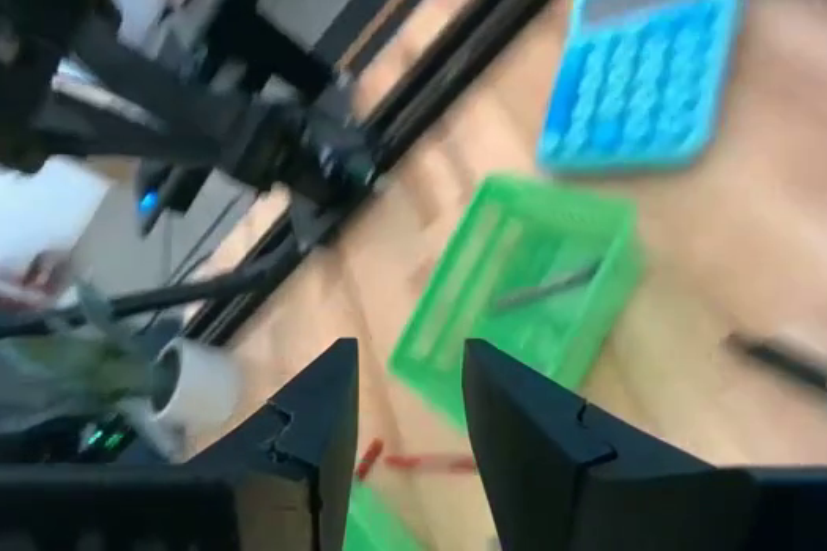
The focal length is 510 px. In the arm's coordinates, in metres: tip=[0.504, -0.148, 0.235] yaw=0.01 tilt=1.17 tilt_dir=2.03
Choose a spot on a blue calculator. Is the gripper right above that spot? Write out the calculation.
Blue calculator: pixel (635, 99)
Where the gripper would land: (732, 505)
Offset right in the picture ≈ 0.040 m, ignoring height (the point only appears left of the landing spot because of the viewpoint)
Offset up in the picture ≈ 0.225 m
Picture right, in the arm's axes = (cos(yaw), sin(yaw)) = (cos(0.01), sin(0.01)) = (1.000, 0.010)
Picture up, in the arm's axes = (-sin(yaw), cos(yaw)) = (-0.010, 1.000)
Move = offset right × picture right + offset up × picture up = 0.040 × (1.000, 0.010) + 0.225 × (-0.010, 1.000) = (0.038, 0.225) m
Target = tip + move = (0.504, -0.148) + (0.038, 0.225) = (0.542, 0.077) m
Distance to move = √(0.038² + 0.225²) = 0.228 m
Lined up (within 0.02 m)? 0.228 ≥ 0.02, so no
